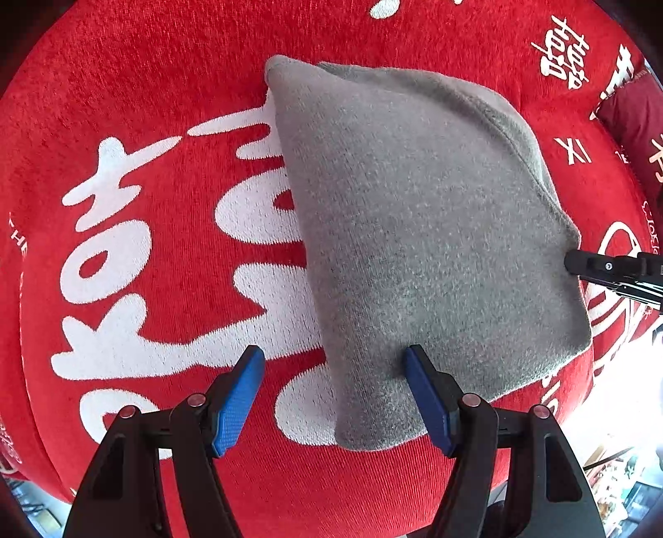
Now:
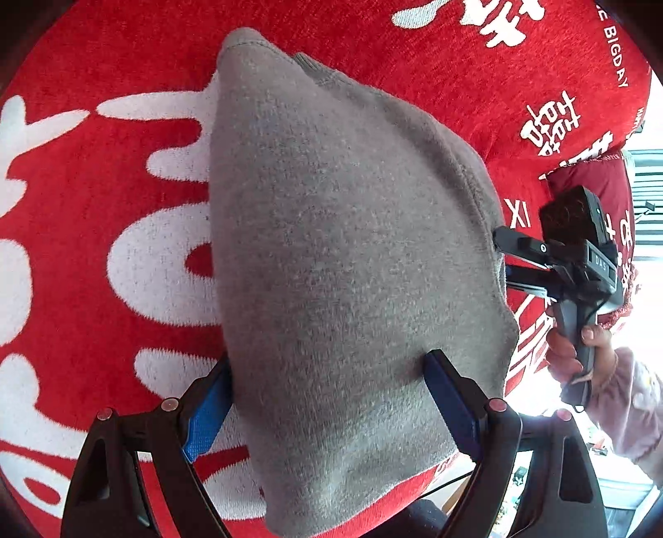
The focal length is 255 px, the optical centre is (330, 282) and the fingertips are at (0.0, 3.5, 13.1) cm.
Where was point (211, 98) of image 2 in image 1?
[270, 108]
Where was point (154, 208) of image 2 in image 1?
[247, 176]
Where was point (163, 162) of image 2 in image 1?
[247, 151]
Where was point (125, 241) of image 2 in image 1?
[227, 199]
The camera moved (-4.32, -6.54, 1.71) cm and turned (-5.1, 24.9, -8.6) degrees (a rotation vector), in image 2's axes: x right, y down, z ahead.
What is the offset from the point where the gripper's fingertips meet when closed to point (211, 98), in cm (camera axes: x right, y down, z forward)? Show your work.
In image 1: (270, 108)
Lens distortion: too large to triangulate
Depth by eye: about 12.8 cm
Right of the camera: about -8.3 cm
Down from the camera: about -12.8 cm
From the fingertips = (right, down, depth) - fingertips = (-8.3, -12.8, 12.8) - (0.0, 3.5, 13.1) = (-8.3, -16.3, -0.3) cm
Between the fingers? no
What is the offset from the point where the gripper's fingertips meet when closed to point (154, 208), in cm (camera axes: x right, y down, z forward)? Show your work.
In image 1: (247, 176)
Lens distortion: large, but it has little effect on this depth
With the camera's turn undone = (247, 176) rotated by (5.1, -24.9, 8.6) degrees = (112, 87)
Shift in y = 87 - 208 = -121 px
Pixels from centre = 87 - 282 = -195 px
Depth = (focal length * move down - pixels from centre * move ahead) / shift = (255 * (-6.54) - (-195) * 1.71) / (-121) = (-1667.7 - (-333.45)) / (-121) = -1334.25 / (-121) = 11.0 cm
Right of the camera: about -9.5 cm
Down from the camera: about -4.1 cm
From the fingertips = (right, down, depth) - fingertips = (-9.5, -4.1, 11.0) - (0.0, 3.5, 13.1) = (-9.5, -7.6, -2.1) cm
Between the fingers? no
